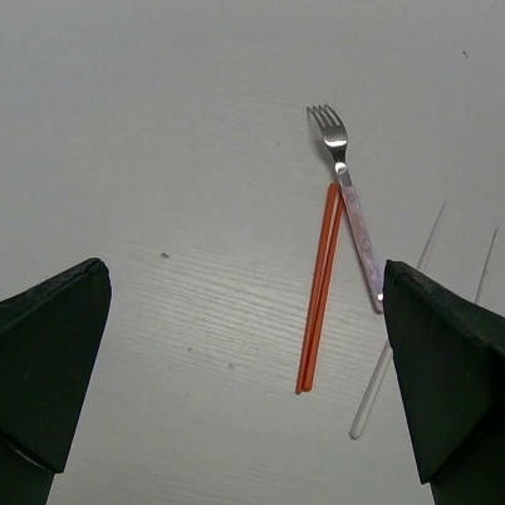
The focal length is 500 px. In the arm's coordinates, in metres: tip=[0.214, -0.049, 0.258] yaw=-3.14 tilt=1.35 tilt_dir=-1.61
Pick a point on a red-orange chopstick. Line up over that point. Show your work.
Red-orange chopstick: pixel (334, 186)
Spot straight below the gripper: (199, 384)
Error right in the image ~ 0.112 m
Error up in the image ~ 0.177 m
Image right, in the arm's axes = (cos(yaw), sin(yaw)) = (cos(-3.14), sin(-3.14)) = (-1.000, -0.002)
Image up, in the arm's axes = (-sin(yaw), cos(yaw)) = (0.002, -1.000)
Move = error right * image right + error up * image up = 0.112 * (-1.000, -0.002) + 0.177 * (0.002, -1.000) = (-0.112, -0.177) m
New position = tip + move = (0.214, -0.049) + (-0.112, -0.177) = (0.102, -0.226) m
Length of the move = sqrt((-0.112)**2 + (-0.177)**2) = 0.209 m
Lined up to begin with (within 0.02 m)? 0.209 >= 0.02, so no
